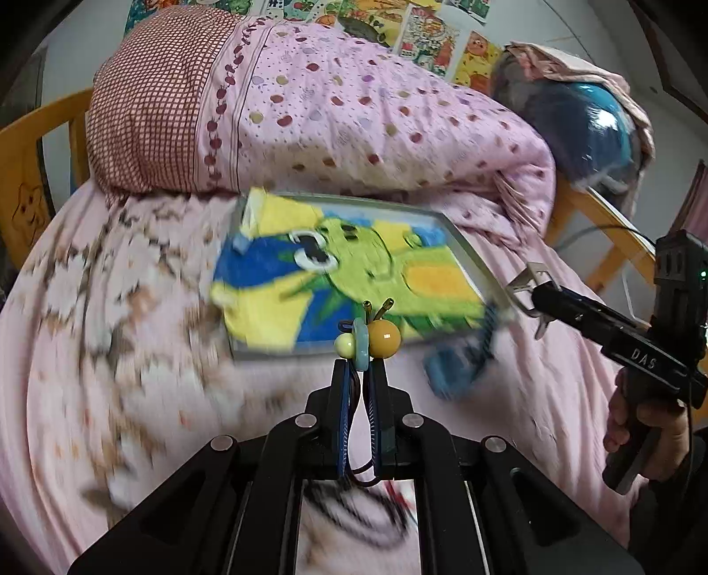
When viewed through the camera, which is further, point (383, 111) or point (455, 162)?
point (455, 162)

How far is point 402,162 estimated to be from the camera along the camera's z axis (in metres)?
0.36

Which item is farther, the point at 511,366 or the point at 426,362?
the point at 511,366

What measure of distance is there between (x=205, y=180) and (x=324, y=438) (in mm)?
387

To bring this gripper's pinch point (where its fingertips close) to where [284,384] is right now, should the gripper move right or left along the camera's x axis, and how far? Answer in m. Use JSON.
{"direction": "left", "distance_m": 0.059}

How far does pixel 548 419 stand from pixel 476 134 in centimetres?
42.2

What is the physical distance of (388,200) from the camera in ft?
1.62

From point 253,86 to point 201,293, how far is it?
287 mm

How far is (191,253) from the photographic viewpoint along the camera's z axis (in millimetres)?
278

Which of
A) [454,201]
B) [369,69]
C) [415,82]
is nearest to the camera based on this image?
[369,69]

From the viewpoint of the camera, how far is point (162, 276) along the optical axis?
248 mm

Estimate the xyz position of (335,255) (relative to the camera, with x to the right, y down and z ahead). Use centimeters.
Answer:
(-2.6, -5.5, 35.0)

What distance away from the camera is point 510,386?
273 millimetres

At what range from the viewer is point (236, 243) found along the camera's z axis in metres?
0.28

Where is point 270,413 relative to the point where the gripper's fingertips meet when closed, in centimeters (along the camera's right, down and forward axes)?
(-6.7, 5.6, 6.3)

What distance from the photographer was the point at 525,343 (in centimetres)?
32.2

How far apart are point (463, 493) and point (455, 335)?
0.26 metres

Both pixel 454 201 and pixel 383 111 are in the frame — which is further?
pixel 454 201

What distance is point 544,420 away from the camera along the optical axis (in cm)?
24.3

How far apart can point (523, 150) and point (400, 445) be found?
519mm

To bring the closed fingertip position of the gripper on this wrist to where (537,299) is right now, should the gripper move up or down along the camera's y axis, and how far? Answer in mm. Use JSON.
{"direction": "up", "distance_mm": 34}

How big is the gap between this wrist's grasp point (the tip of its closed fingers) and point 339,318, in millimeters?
152

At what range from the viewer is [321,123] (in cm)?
30.2

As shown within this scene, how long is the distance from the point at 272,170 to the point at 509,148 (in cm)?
39.0

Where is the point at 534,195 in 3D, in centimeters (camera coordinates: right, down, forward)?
(36.4, -20.9, 43.6)

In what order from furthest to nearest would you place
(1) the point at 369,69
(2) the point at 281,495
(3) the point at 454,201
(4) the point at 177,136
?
(3) the point at 454,201 → (1) the point at 369,69 → (4) the point at 177,136 → (2) the point at 281,495

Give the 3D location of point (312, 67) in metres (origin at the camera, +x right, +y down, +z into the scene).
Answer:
(-0.065, -0.346, 0.294)
